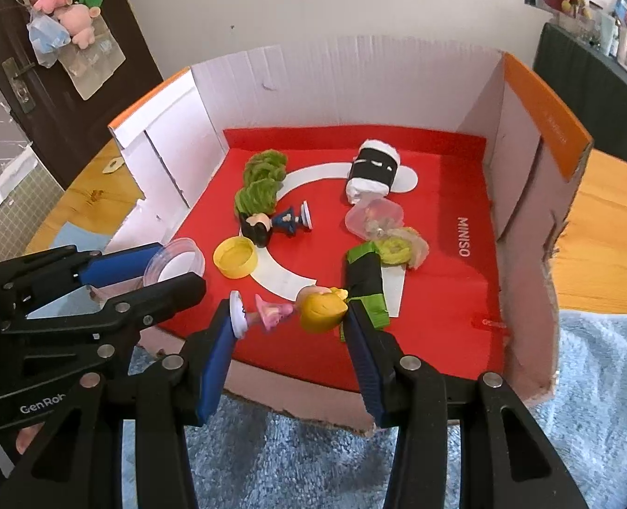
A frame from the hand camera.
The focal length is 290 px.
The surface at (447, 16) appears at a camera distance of 0.70 m.
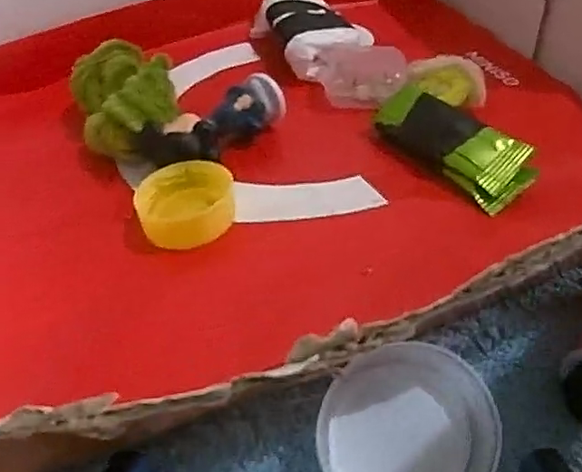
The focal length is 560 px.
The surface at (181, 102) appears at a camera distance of 0.23 m.
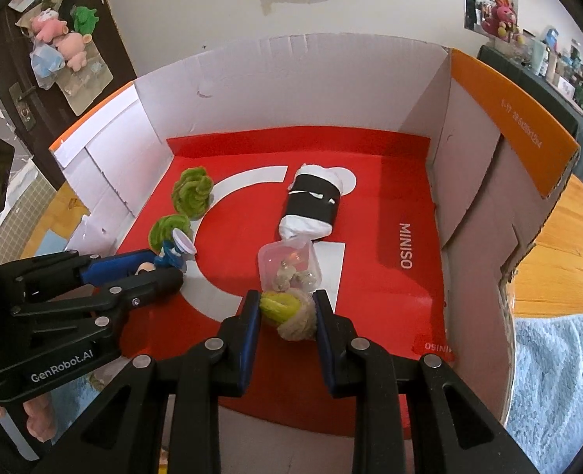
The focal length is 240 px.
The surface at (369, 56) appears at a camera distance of 0.13 m.
